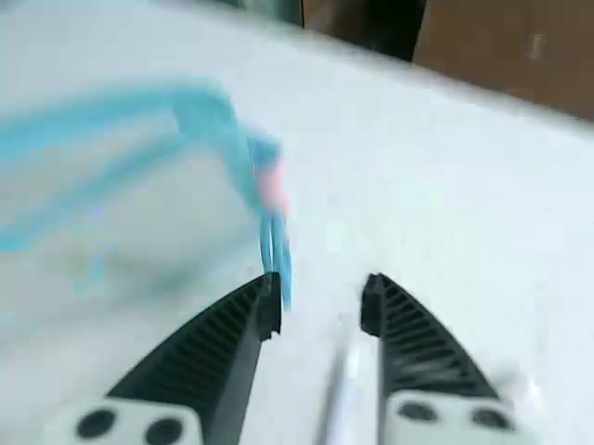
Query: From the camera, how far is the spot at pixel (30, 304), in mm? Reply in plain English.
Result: The distance from the camera to the spot at pixel (30, 304) is 307 millimetres.
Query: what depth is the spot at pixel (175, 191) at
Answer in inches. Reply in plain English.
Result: The z-distance from the camera to the spot at pixel (175, 191) is 14.3 inches.
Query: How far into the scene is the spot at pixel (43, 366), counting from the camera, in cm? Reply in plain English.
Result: The spot at pixel (43, 366) sits 28.8 centimetres from the camera.
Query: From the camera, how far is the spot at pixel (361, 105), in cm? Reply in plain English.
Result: The camera is separated from the spot at pixel (361, 105) by 43.2 centimetres.
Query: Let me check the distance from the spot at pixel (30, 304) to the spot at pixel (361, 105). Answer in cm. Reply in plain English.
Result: A string stretched from the spot at pixel (30, 304) to the spot at pixel (361, 105) would measure 34.0 centimetres.
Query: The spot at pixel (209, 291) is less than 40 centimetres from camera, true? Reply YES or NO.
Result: YES
